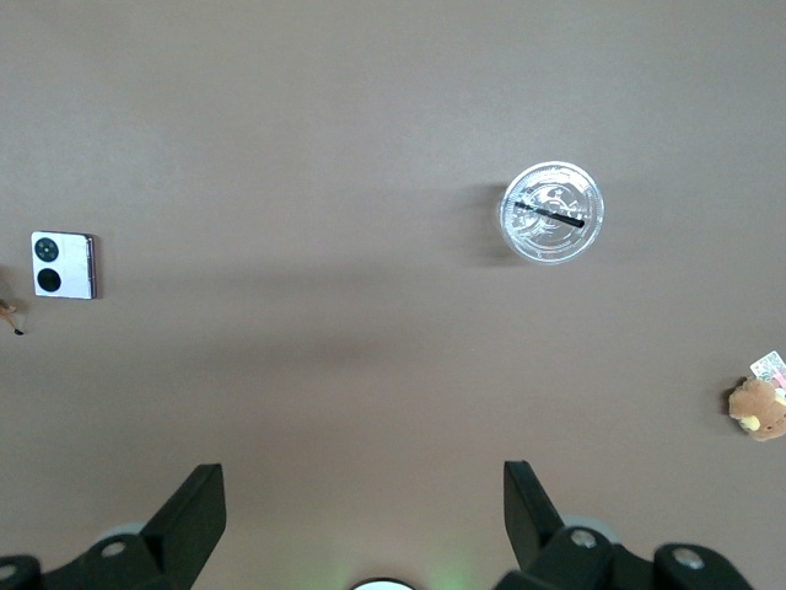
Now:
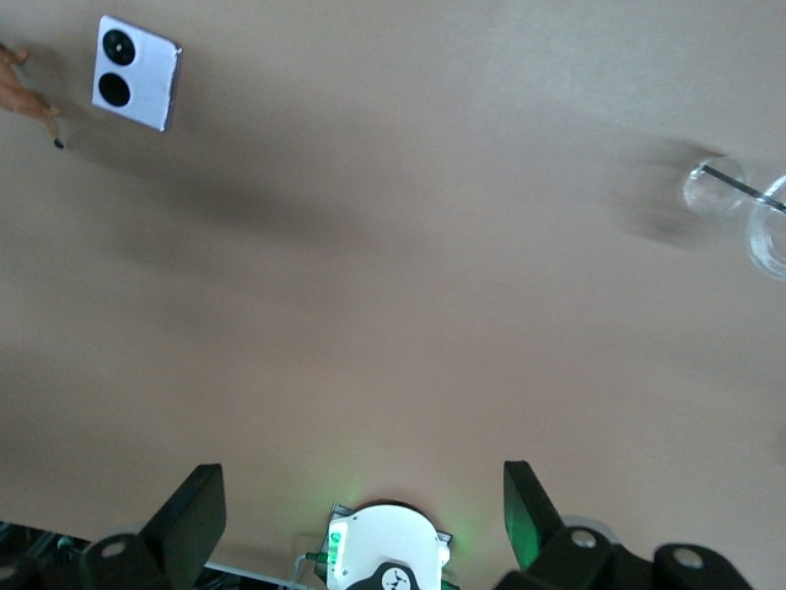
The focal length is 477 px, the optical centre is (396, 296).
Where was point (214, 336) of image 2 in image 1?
[171, 457]
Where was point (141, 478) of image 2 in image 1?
out of view
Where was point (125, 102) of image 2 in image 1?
[58, 286]
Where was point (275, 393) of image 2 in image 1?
[236, 497]
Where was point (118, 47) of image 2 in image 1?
[46, 249]
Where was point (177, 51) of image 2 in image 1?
[88, 239]
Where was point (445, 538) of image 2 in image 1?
out of view
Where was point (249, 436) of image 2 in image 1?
[226, 547]
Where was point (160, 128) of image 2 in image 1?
[87, 298]
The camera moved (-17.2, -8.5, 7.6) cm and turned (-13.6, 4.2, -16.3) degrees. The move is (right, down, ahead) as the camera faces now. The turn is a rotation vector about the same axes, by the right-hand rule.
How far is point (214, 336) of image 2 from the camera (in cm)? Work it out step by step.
Match in image 1: (171, 457)
Lens distortion: small
With the camera's turn undone = (171, 457) rotated by (13.6, -4.2, 16.3) degrees = (115, 270)
Disparity in x = 115 − 214 = -99 px
Pixels from centre = 115 − 396 = -281 px
Depth = (focal length × move right − pixels from centre × move ahead) / disparity = (477 × (-17.2) − (-281) × 7.6) / (-99) = (-8204.4 − (-2135.6)) / (-99) = -6068.8 / (-99) = 61.3 cm
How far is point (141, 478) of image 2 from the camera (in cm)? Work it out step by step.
Match in image 1: out of view, so can't triangulate
Depth ≈ 71.3 cm
